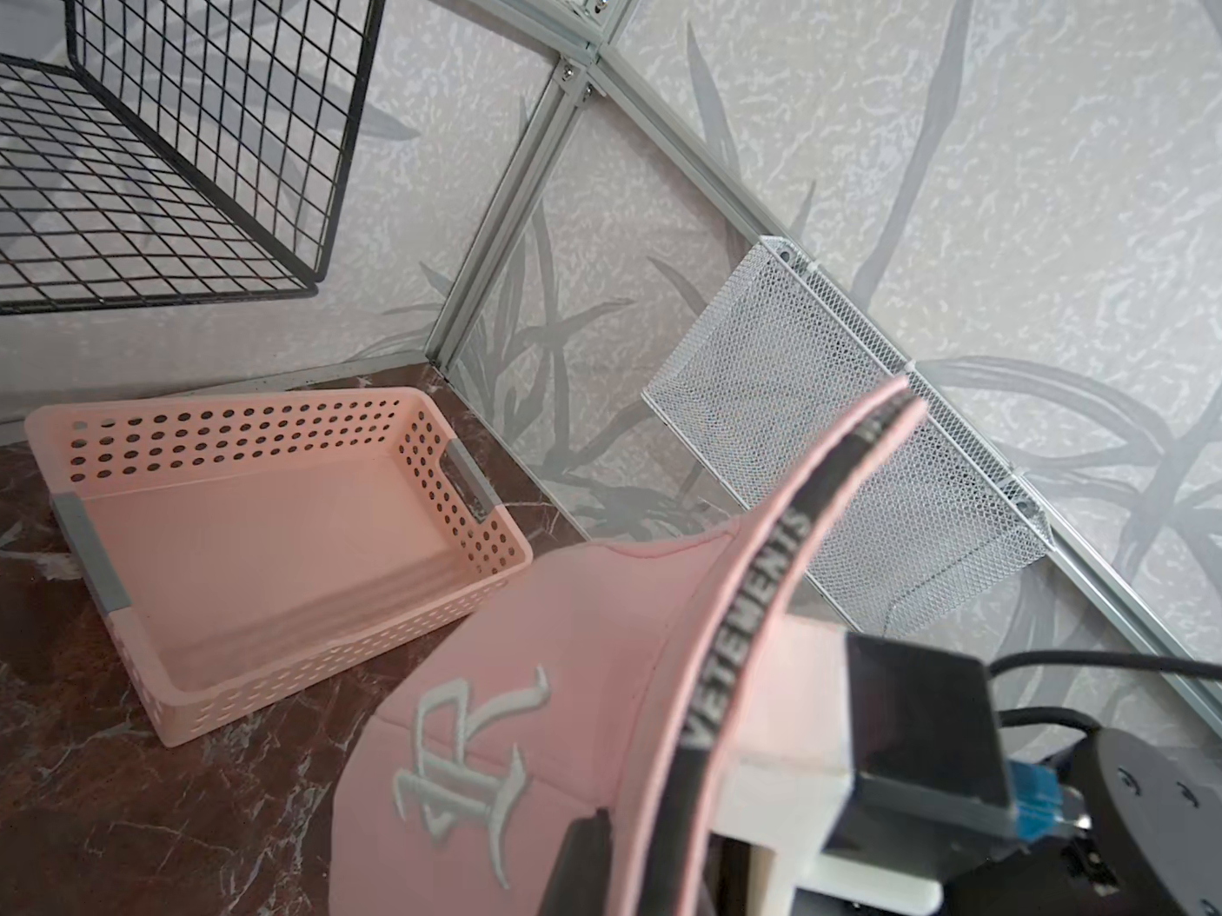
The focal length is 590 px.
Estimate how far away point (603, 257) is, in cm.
69.1
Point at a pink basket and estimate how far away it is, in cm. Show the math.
Position in the image: (283, 529)
Endpoints: (89, 585), (447, 424)
Span in the image = sqrt((447 - 89)^2 + (585 - 424)^2) = 393 px
True span: about 30.5 cm
Distance from the camera = focal length * true span / span in the image = 590 * 30.5 / 393 = 45.8 cm
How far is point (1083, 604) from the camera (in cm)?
58.8
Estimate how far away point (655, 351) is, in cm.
70.1
